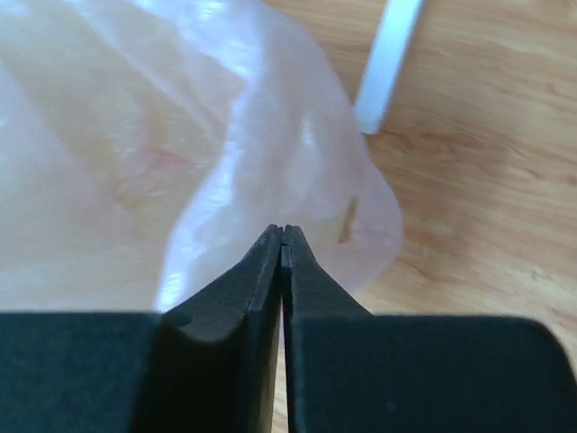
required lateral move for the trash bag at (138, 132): Left
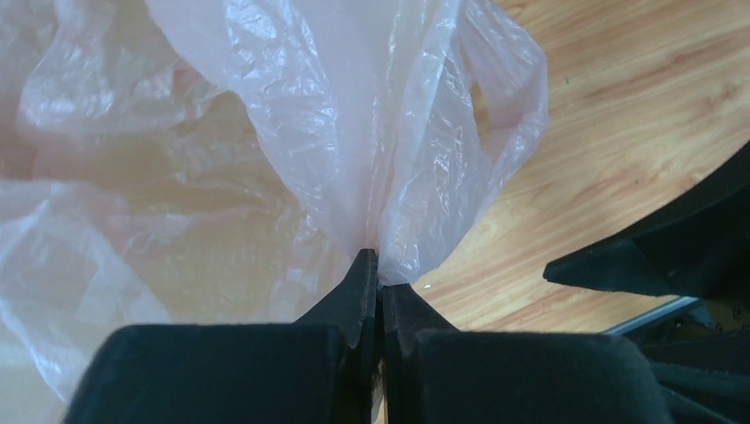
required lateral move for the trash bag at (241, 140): Left
